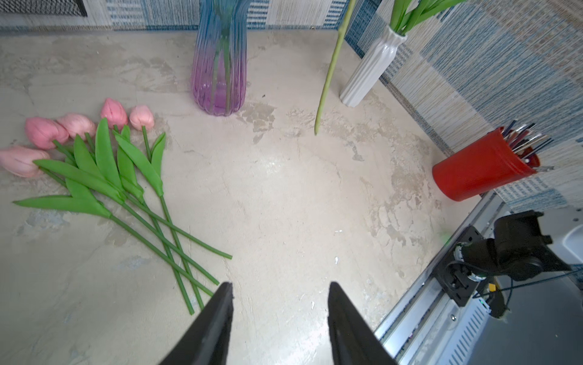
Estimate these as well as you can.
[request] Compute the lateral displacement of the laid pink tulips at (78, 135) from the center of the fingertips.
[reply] I'd say 289 mm to the left.
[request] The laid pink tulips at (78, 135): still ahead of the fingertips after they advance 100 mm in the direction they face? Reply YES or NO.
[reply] YES
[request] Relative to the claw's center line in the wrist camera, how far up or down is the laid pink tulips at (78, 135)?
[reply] The laid pink tulips at (78, 135) is 6 mm up.
